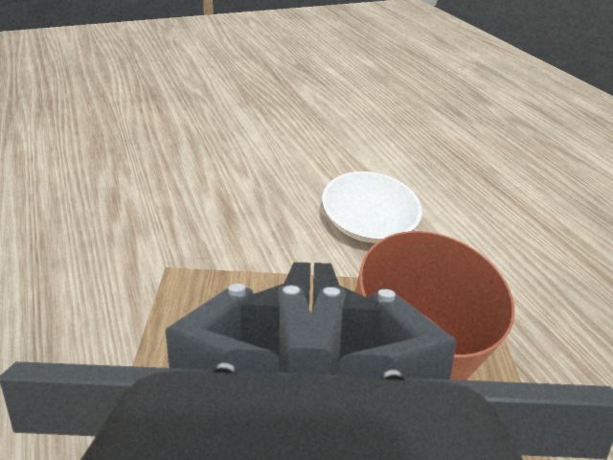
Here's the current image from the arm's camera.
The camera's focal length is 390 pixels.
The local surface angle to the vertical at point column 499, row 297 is 1 deg.
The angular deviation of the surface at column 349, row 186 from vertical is 34 deg.
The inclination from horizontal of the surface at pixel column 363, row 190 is 47 deg.
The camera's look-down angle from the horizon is 45 deg.
